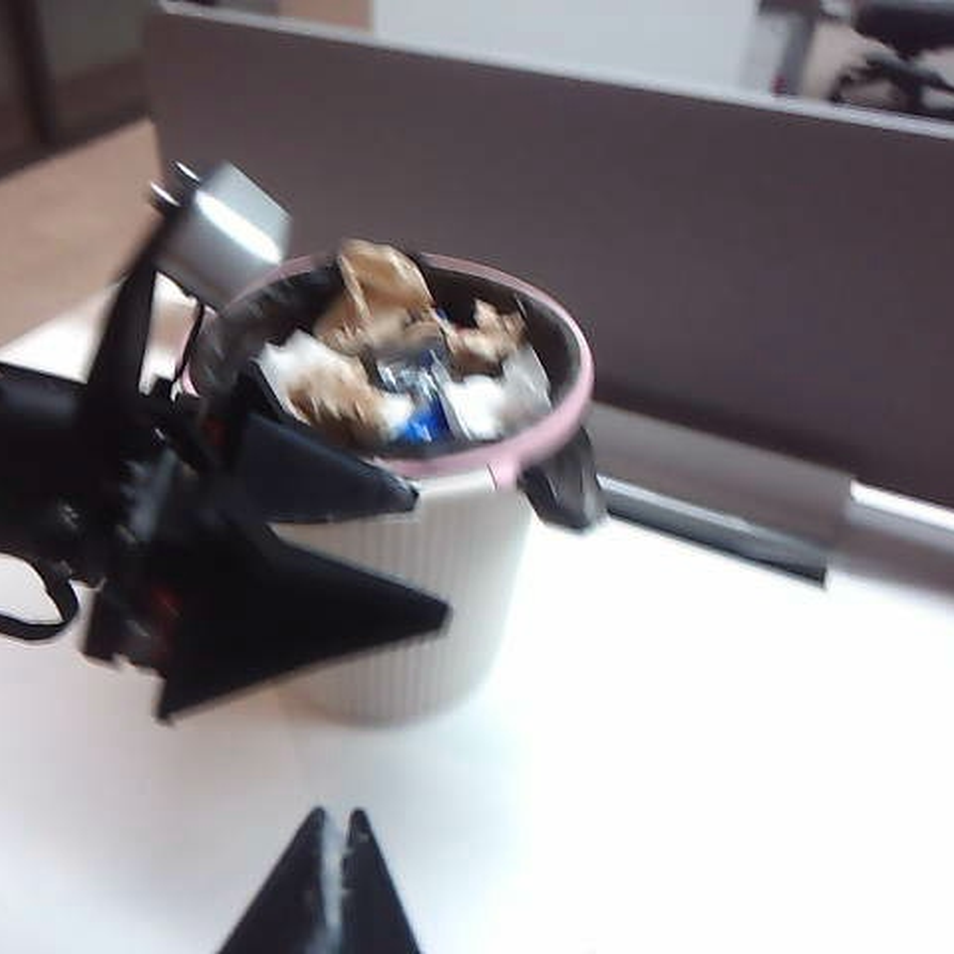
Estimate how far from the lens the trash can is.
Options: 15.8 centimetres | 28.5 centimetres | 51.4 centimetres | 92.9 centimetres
51.4 centimetres
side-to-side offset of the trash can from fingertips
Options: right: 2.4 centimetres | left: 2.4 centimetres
right: 2.4 centimetres
